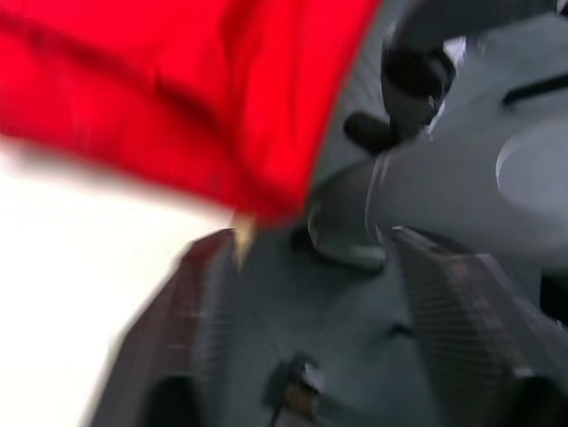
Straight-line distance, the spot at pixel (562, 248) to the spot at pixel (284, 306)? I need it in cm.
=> 64.8cm
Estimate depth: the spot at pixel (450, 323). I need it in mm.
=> 73mm
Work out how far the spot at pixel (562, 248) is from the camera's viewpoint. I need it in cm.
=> 23.2cm
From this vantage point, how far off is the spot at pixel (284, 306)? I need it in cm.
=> 84.1cm
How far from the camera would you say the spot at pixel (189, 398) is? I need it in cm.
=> 5.9cm
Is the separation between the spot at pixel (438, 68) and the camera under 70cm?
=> yes
